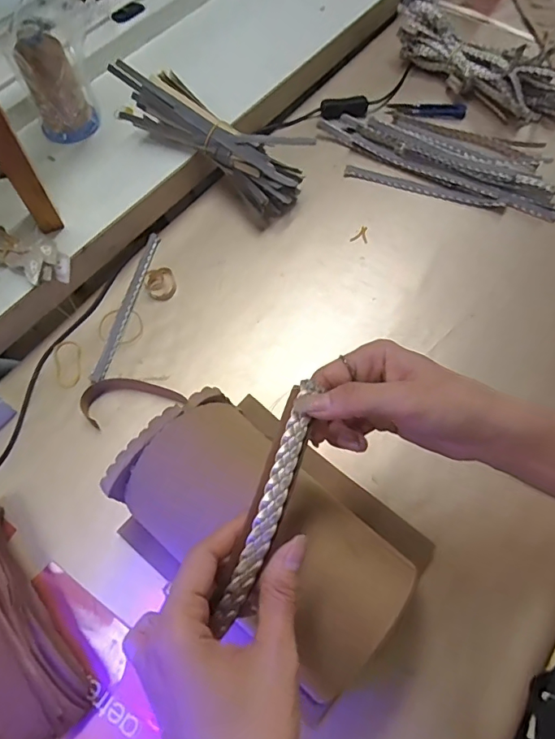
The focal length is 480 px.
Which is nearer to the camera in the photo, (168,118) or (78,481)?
(78,481)

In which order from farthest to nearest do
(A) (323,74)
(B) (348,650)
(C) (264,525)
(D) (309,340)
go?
1. (A) (323,74)
2. (D) (309,340)
3. (B) (348,650)
4. (C) (264,525)

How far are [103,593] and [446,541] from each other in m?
0.29

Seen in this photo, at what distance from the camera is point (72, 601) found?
39.4 centimetres

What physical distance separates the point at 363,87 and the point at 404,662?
2.459ft

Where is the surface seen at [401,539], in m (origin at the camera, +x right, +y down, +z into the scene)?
(0.100, 0.137, 0.390)

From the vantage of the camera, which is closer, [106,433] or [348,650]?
[348,650]

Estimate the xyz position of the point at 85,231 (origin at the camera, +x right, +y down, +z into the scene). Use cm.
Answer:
(-21.1, -15.1, 52.7)

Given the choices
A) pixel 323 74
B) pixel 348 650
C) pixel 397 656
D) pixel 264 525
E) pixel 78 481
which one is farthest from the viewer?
pixel 323 74

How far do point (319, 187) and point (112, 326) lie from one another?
29.9 centimetres

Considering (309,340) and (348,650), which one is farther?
(309,340)

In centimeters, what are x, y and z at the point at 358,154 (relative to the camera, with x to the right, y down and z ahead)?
(10.1, -26.7, 59.8)

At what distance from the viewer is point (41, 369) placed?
1.597 feet

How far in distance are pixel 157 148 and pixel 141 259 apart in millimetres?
147

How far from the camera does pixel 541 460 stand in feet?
0.95

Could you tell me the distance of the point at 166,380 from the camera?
18.65 inches

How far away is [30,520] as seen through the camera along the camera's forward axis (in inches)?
16.57

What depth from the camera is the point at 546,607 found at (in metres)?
0.38

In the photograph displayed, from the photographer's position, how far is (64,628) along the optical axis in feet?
1.22

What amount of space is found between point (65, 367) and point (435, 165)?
47.6 cm

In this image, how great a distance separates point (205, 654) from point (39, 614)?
0.753ft

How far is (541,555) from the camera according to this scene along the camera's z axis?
1.286 ft

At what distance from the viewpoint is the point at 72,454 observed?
44.9 cm
